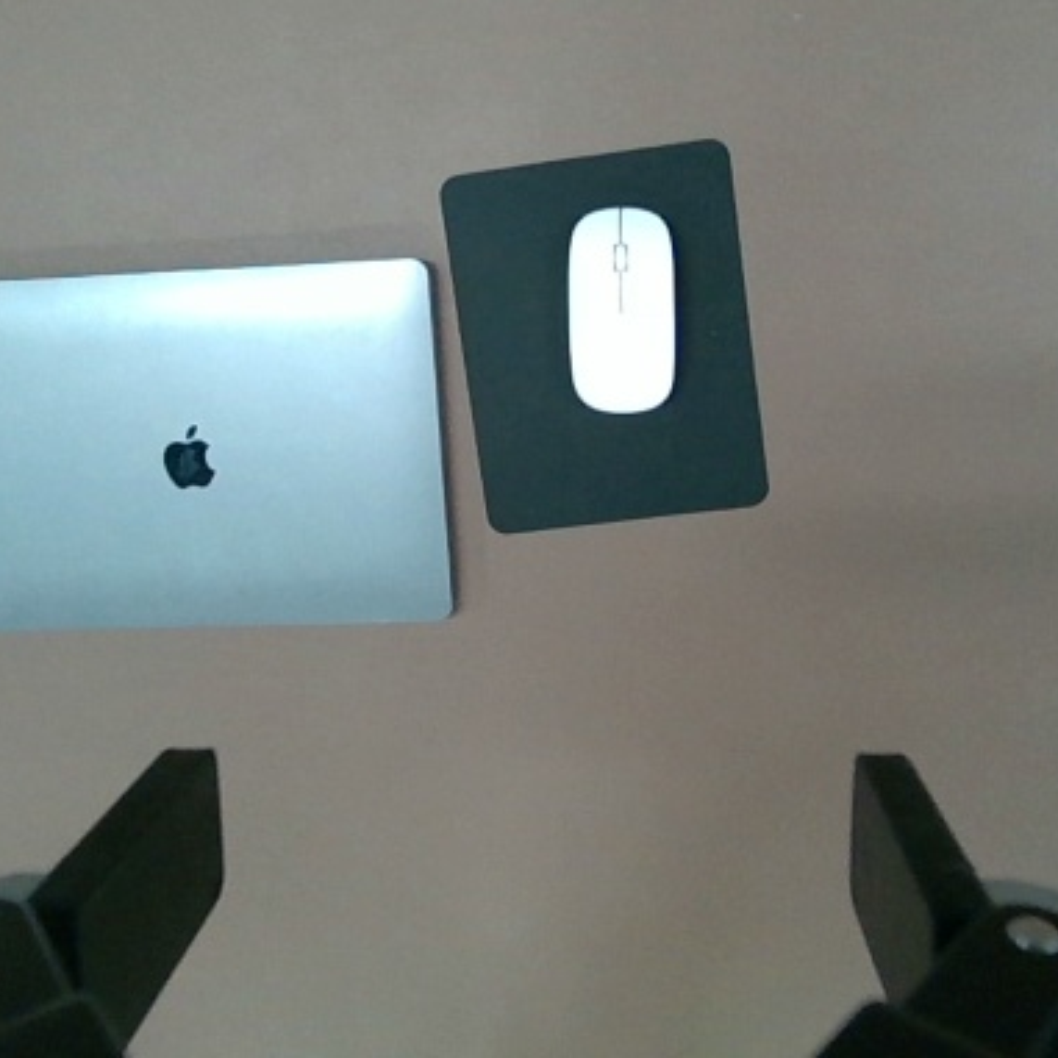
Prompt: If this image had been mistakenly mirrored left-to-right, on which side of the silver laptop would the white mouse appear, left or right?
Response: left

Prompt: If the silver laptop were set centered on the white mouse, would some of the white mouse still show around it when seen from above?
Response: no

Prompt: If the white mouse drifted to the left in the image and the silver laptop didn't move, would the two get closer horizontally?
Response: yes

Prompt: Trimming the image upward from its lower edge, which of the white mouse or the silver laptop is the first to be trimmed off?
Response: the silver laptop

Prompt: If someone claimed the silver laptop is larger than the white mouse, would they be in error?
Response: no

